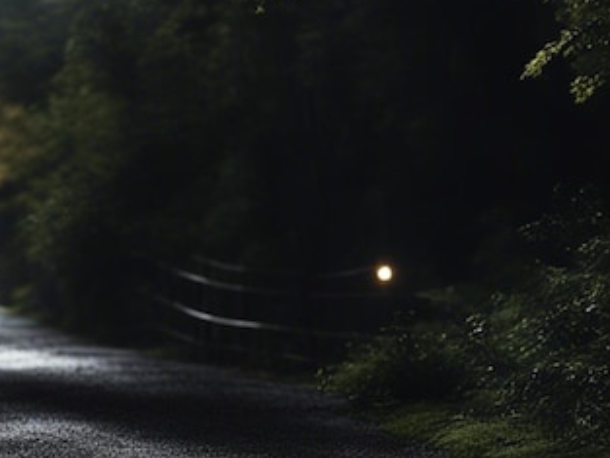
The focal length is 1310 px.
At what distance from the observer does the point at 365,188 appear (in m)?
23.3

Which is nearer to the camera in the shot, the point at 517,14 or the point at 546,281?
the point at 546,281

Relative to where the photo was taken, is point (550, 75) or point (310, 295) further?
point (550, 75)

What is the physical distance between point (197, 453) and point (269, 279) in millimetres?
12236

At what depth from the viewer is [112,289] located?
25918 millimetres

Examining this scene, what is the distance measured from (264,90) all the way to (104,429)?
13865 mm

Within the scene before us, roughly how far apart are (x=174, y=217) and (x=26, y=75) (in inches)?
486

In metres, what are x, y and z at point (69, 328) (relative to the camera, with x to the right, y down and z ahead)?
(-4.91, 2.07, 27.15)

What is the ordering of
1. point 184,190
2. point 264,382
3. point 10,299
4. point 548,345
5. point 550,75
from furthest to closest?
point 10,299
point 184,190
point 550,75
point 264,382
point 548,345

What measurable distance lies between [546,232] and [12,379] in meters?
7.12

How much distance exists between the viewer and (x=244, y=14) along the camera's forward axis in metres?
23.8

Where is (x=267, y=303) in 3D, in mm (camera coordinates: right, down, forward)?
(-564, 1125, 19901)

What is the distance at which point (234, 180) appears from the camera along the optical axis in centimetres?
2339

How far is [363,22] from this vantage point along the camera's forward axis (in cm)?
2208

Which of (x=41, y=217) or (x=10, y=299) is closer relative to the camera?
(x=41, y=217)

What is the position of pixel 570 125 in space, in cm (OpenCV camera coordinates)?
(419, -164, 2079)

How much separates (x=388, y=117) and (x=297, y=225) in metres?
2.57

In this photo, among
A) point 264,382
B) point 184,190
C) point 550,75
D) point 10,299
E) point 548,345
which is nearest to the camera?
point 548,345

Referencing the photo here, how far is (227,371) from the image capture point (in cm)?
1793

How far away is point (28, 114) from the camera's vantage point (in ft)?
109

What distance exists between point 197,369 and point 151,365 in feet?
2.91

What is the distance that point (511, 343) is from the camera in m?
11.3

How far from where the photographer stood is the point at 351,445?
989 cm
